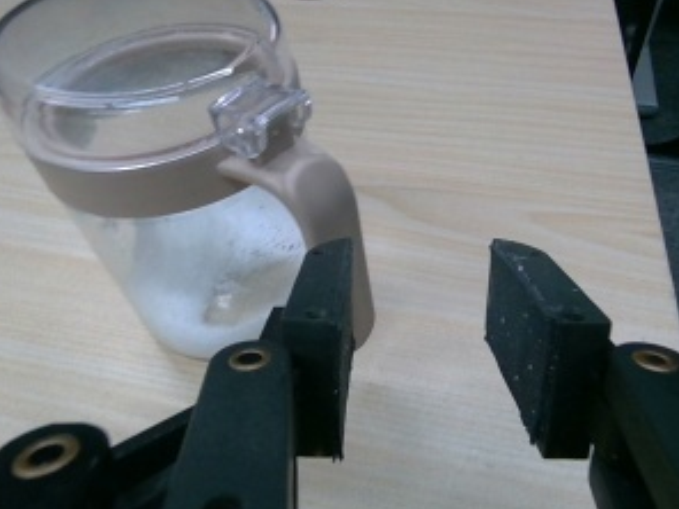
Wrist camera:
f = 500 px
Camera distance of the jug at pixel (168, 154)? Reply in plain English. About 12 centimetres.
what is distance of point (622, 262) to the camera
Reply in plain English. Maybe 20 centimetres.
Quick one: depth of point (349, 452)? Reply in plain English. Maybe 17 centimetres.
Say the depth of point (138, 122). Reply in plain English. 12 centimetres.
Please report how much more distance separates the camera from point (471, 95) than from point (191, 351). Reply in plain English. About 11 centimetres further away.
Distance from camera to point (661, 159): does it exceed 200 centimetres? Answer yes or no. No
